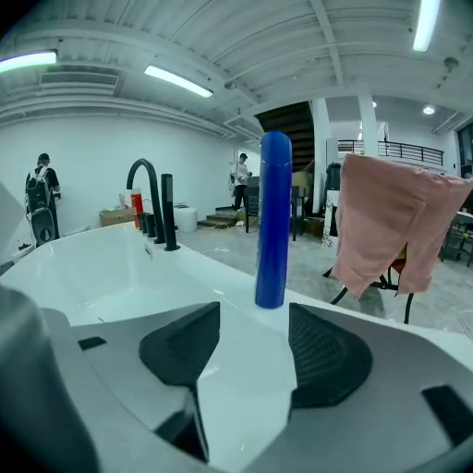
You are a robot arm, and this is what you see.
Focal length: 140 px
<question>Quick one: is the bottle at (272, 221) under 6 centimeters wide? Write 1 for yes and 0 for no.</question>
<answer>1</answer>
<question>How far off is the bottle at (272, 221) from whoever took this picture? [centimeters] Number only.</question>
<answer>12.5</answer>
